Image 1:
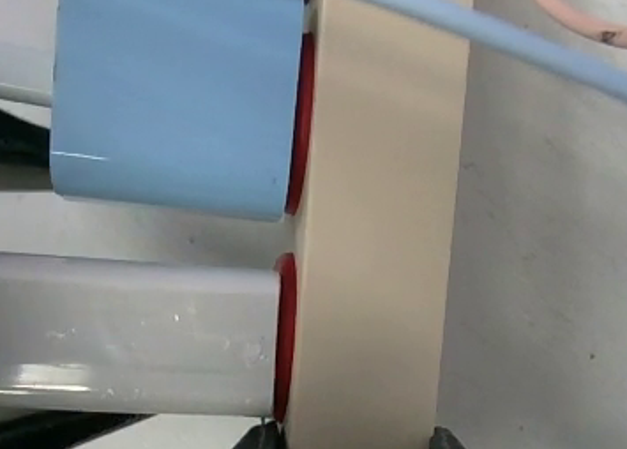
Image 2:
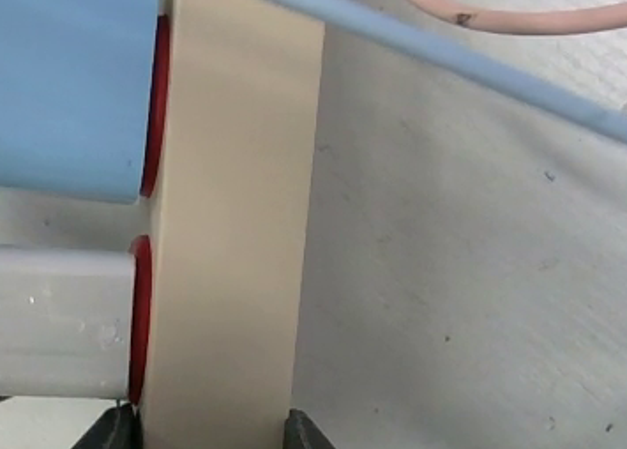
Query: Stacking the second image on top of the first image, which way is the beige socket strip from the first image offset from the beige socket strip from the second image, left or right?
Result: right
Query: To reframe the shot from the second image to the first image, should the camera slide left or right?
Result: left
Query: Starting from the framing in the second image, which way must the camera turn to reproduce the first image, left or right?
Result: left
